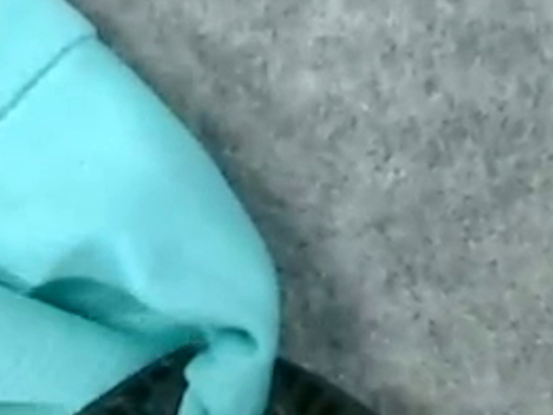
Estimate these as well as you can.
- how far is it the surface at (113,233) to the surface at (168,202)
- 0.8 cm
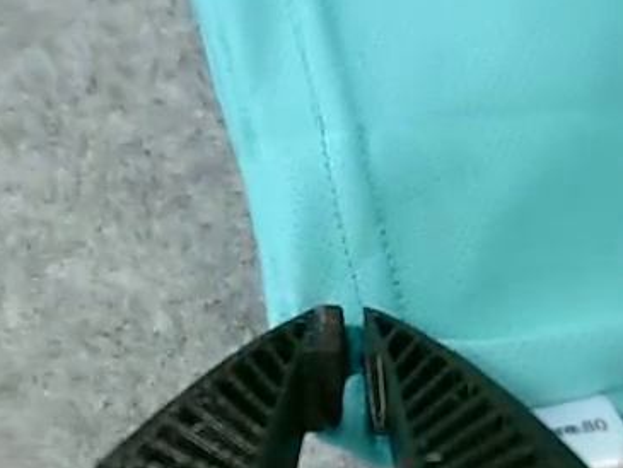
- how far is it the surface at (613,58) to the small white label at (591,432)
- 6.8 cm
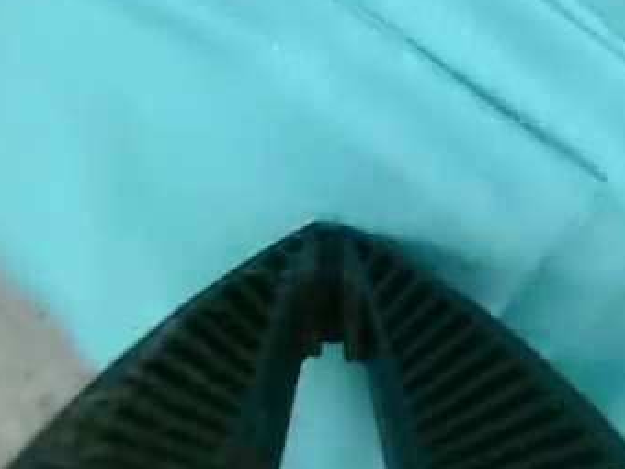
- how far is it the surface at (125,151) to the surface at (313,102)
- 3.4 cm
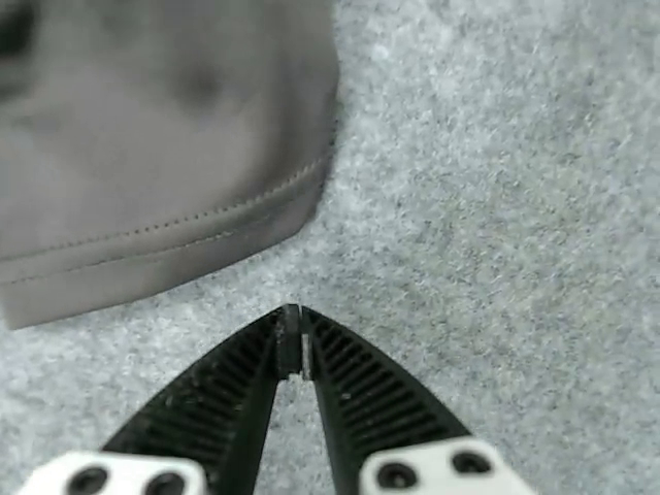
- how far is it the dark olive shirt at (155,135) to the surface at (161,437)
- 6.7 cm
